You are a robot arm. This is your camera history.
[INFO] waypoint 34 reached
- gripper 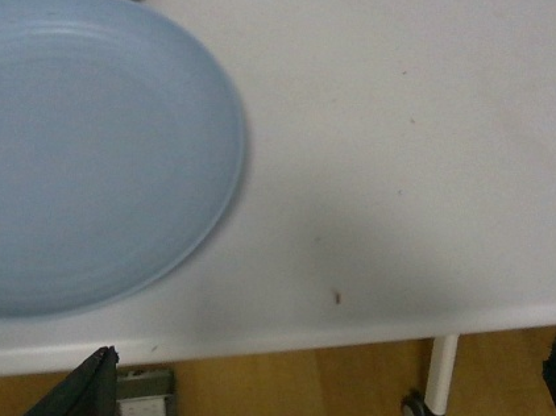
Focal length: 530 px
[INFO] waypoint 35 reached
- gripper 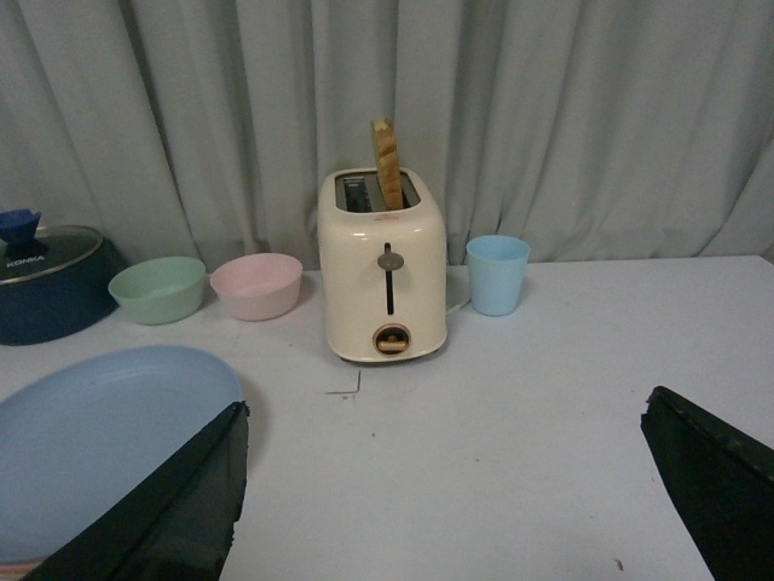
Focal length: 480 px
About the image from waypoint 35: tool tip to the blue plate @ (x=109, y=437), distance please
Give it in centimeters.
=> roughly 44.2 cm
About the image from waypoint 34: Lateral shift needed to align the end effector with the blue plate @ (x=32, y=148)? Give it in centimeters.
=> 14.6 cm left
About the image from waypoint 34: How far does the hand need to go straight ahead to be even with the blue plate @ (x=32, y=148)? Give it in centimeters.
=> roughly 21.1 cm
